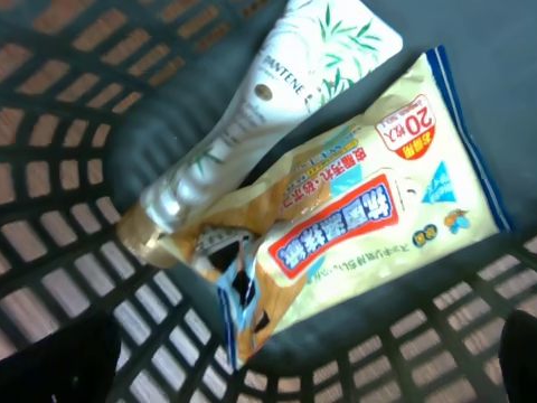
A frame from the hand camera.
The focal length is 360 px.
pixel of the white tube = (269,101)
pale yellow pouch pixel = (358,213)
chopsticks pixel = not in view
